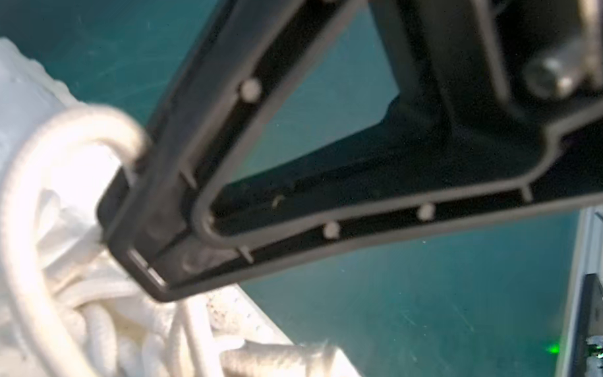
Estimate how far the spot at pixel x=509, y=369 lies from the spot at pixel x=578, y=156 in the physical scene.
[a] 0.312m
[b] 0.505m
a
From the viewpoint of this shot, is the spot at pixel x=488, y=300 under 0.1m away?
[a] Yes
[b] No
b
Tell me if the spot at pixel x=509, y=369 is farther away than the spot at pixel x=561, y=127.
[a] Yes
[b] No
a
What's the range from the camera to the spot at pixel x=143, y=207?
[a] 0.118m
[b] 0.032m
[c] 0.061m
c
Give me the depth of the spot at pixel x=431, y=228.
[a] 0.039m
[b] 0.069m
b
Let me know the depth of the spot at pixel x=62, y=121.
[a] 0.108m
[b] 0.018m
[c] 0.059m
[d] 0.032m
c
